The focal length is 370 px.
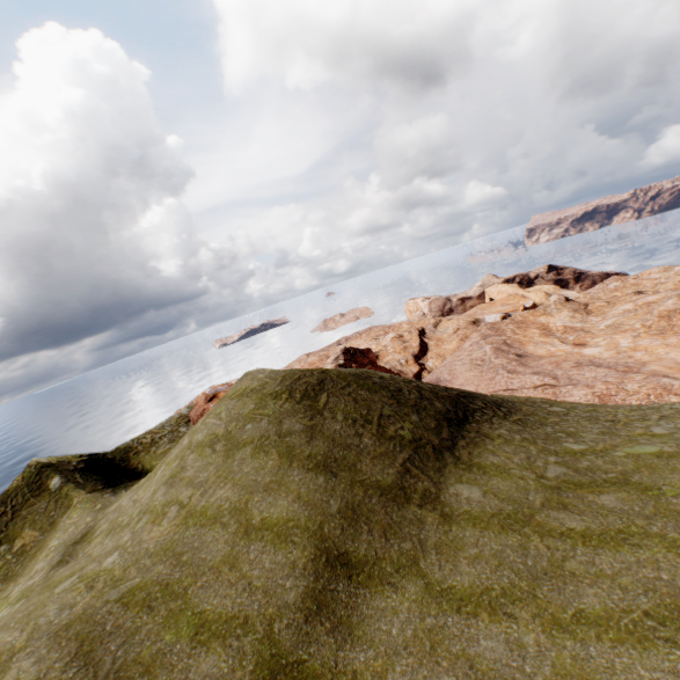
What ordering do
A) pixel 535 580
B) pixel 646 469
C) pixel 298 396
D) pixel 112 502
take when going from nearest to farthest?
pixel 535 580, pixel 646 469, pixel 298 396, pixel 112 502

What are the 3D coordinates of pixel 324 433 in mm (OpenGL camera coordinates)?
(-642, -4104, -16166)

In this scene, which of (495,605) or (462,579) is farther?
(462,579)

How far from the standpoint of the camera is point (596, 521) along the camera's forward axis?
1152 centimetres

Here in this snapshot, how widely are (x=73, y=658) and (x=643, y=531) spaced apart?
15.6 m

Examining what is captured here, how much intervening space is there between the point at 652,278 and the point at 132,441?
70497 mm

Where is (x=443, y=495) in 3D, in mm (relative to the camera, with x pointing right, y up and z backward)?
(3768, -5688, -13567)

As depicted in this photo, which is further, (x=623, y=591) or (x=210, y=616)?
(x=210, y=616)

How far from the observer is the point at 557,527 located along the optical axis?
11.5 m

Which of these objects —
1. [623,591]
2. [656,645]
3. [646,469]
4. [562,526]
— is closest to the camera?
[656,645]

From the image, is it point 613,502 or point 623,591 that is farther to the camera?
point 613,502

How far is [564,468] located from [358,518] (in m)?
8.82

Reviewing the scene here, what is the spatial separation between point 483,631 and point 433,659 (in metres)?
1.37

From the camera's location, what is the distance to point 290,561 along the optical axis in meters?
11.3

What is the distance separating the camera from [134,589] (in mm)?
11466

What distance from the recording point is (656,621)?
805 cm

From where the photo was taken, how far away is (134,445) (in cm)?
3468

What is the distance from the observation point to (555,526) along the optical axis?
11619mm

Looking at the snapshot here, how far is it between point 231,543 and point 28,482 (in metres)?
24.9

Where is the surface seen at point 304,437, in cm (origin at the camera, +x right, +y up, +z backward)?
(-153, -420, -1599)

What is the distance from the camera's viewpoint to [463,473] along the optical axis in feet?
48.5

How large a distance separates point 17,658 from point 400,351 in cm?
5266

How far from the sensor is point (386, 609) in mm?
9967
